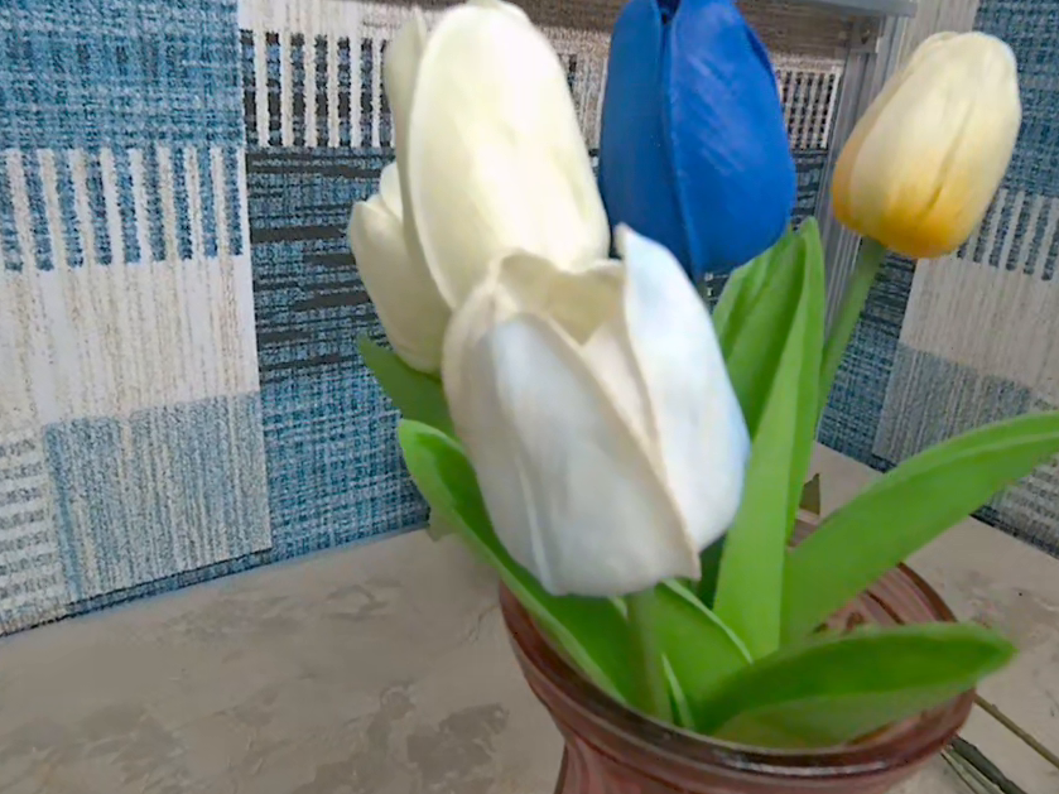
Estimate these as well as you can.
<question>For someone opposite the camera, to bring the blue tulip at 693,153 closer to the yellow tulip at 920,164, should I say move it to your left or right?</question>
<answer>Left.</answer>
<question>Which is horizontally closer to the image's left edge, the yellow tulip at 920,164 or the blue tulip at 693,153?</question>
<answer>The blue tulip.</answer>
